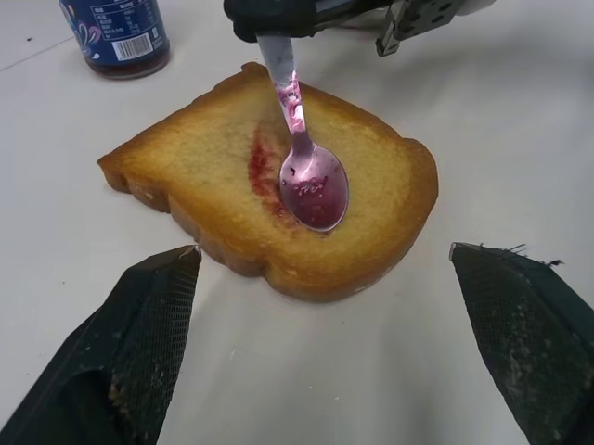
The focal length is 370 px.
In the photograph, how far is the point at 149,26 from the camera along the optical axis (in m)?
0.23

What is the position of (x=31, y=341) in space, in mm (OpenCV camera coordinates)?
(-100, 44, 138)

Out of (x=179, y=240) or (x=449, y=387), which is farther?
(x=179, y=240)

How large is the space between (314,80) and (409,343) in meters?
0.18

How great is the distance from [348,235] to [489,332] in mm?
67

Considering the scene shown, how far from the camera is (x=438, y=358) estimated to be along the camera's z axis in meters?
0.13

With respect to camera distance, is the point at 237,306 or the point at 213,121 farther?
the point at 213,121

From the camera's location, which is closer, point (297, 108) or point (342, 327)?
point (342, 327)

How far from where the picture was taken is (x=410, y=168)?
0.16 meters

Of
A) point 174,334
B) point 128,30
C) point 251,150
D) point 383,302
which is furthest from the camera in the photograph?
point 128,30

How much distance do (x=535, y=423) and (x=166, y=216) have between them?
154 millimetres

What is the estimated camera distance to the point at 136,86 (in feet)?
0.78

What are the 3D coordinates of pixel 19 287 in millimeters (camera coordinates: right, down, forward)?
(-115, 26, 151)

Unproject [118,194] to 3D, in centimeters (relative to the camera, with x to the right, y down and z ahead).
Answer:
(-8.8, -1.5, 18.1)

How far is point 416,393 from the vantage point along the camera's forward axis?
125mm

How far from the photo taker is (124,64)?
0.761ft

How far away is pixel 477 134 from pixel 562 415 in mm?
177

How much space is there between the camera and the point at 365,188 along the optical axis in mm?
156

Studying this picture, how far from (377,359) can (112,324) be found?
0.319 feet

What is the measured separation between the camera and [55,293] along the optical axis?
149 mm

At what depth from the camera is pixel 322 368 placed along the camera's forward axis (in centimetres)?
13.1

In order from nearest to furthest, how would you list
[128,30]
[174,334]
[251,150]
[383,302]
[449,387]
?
[174,334]
[449,387]
[383,302]
[251,150]
[128,30]

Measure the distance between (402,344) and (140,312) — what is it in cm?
10.1
